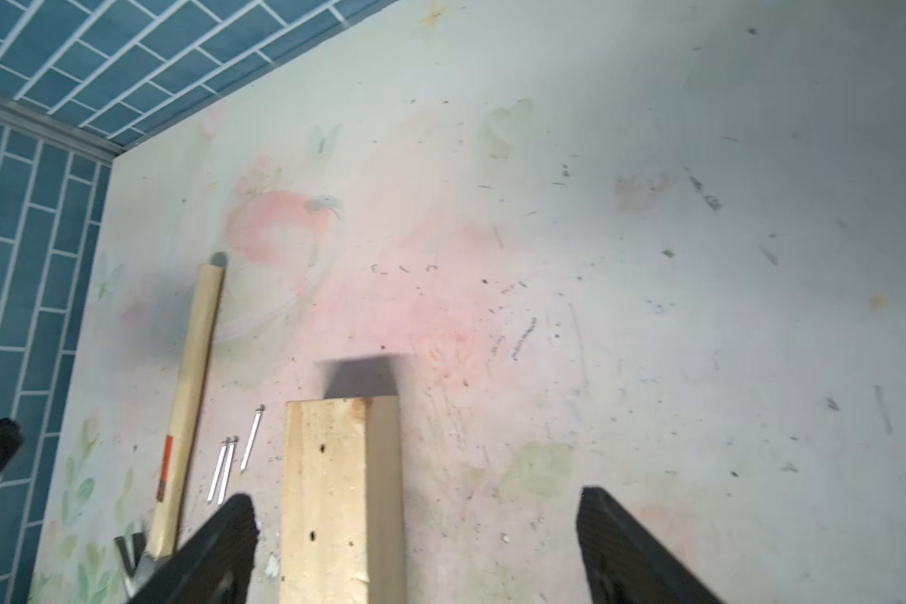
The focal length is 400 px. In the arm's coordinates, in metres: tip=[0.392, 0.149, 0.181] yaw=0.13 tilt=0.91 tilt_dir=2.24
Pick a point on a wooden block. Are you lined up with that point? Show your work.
Wooden block: pixel (340, 495)
Spot straight below the gripper: (569, 448)
Offset right in the picture ≈ -0.140 m
Offset up in the picture ≈ -0.032 m
Picture right, in the arm's axes = (cos(yaw), sin(yaw)) = (cos(0.13), sin(0.13)) = (0.992, 0.130)
Picture up, in the arm's axes = (-sin(yaw), cos(yaw)) = (-0.130, 0.992)
Move = offset right * picture right + offset up * picture up = -0.140 * (0.992, 0.130) + (-0.032) * (-0.130, 0.992) = (-0.135, -0.050) m
Target = tip + move = (0.392, 0.149) + (-0.135, -0.050) = (0.257, 0.099) m
Length of the move = sqrt((-0.135)^2 + (-0.050)^2) = 0.144 m
Lined up (within 0.02 m)? 0.144 >= 0.02, so no
